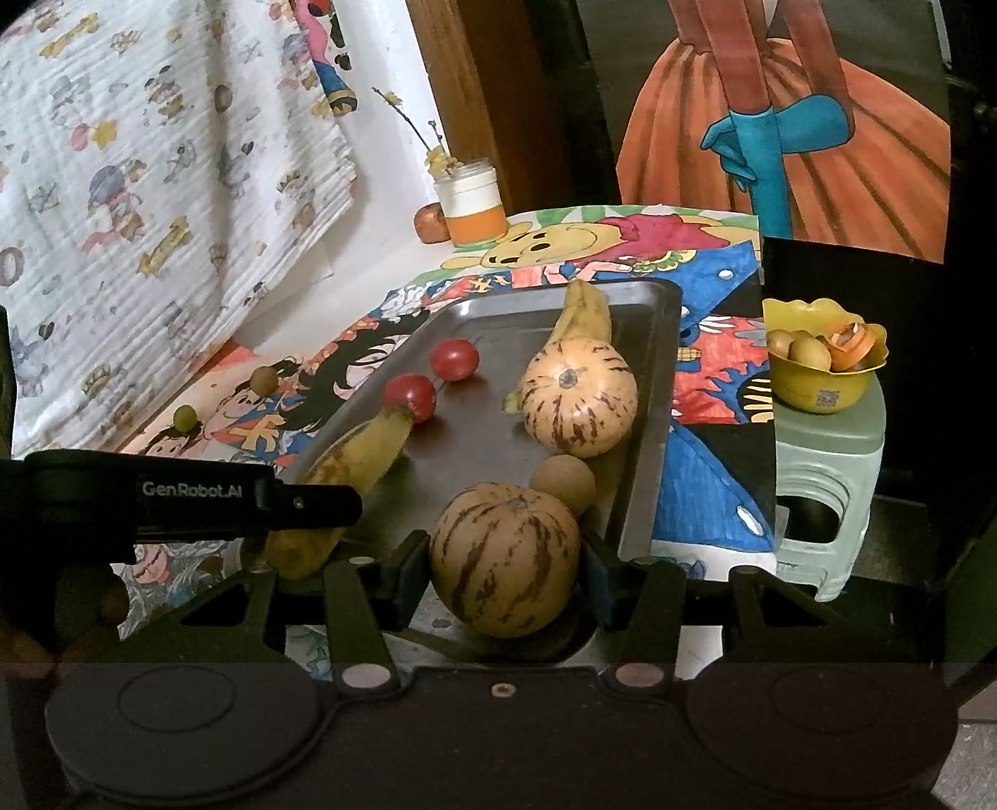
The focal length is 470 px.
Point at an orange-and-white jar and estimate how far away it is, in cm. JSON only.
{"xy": [468, 195], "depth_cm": 53.3}
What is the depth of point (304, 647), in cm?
17.1
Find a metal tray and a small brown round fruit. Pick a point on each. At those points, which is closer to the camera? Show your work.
Metal tray: pixel (472, 442), depth: about 25.6 cm
Small brown round fruit: pixel (562, 476), depth: about 18.1 cm
Depths: 18.1 < 25.6
Closer: small brown round fruit
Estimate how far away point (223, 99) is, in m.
0.352
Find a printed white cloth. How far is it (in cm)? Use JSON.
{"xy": [174, 153], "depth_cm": 31.6}
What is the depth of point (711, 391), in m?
0.236
